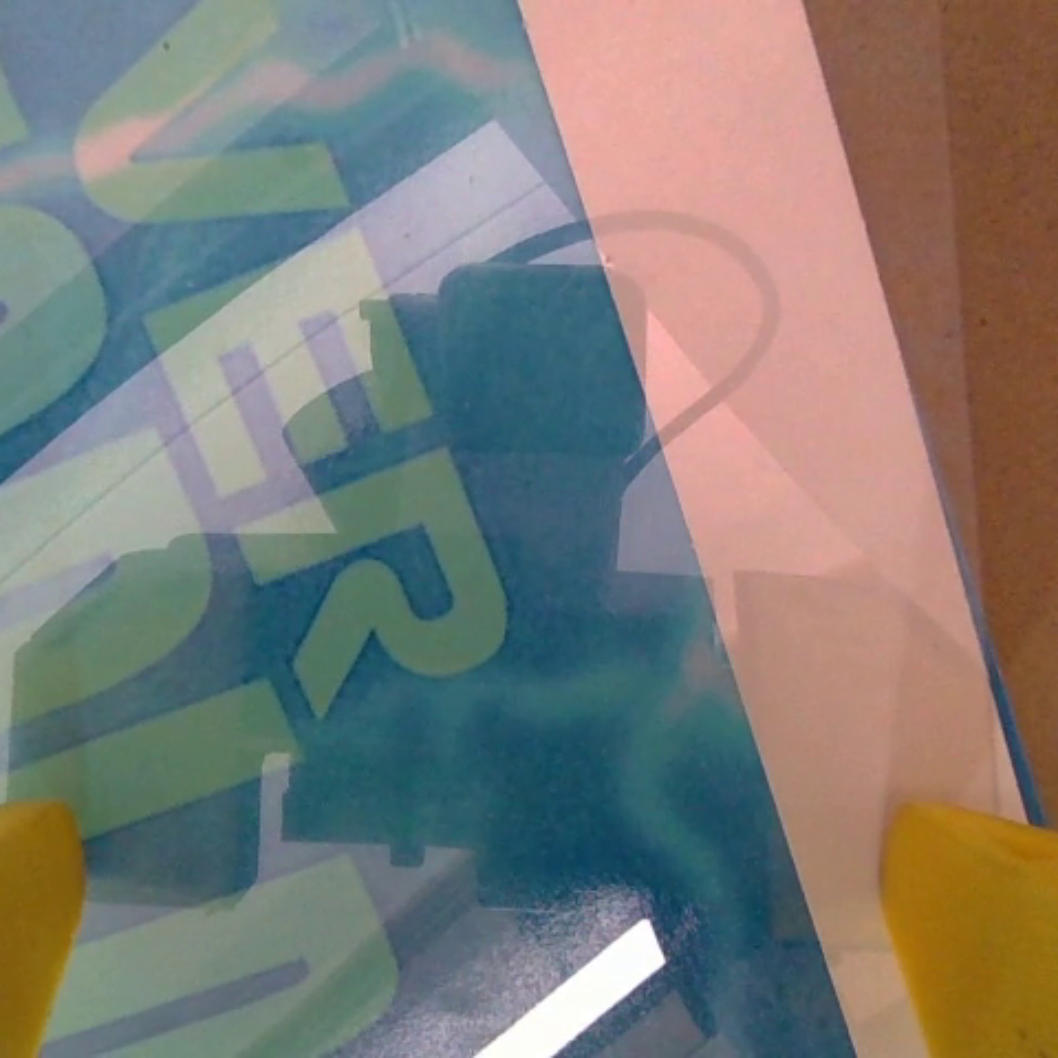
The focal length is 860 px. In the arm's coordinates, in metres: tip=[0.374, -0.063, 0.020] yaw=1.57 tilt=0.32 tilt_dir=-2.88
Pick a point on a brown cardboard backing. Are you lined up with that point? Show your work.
Brown cardboard backing: pixel (966, 100)
Where the gripper would land: (483, 832)
Error right in the image ≈ 0.047 m
Error up in the image ≈ 0.077 m
Image right, in the arm's axes = (cos(yaw), sin(yaw)) = (cos(1.57), sin(1.57)) = (0.001, 1.000)
Image up, in the arm's axes = (-sin(yaw), cos(yaw)) = (-1.000, 0.001)
Move = error right × image right + error up × image up = 0.047 × (0.001, 1.000) + 0.077 × (-1.000, 0.001) = (-0.077, 0.047) m
New position = tip + move = (0.374, -0.063) + (-0.077, 0.047) = (0.297, -0.016) m
Length of the move = √((-0.077)² + 0.047²) = 0.090 m
Lined up (within 0.02 m)? 0.090 ≥ 0.02, so no
